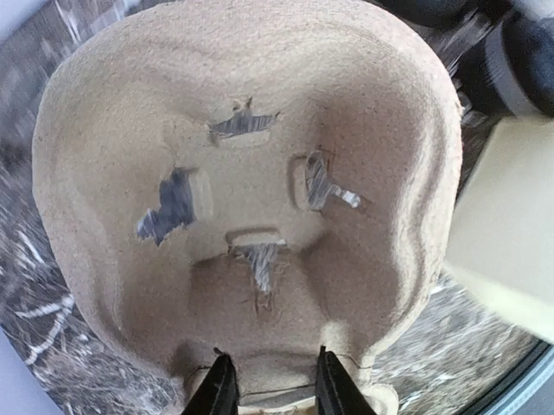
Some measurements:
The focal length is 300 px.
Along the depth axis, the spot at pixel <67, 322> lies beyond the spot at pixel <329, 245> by 14.8 centimetres.
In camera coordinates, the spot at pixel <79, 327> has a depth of 24.7 centimetres.
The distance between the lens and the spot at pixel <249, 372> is 8.0 centimetres.
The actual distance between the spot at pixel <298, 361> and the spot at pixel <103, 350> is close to 26.6 centimetres.
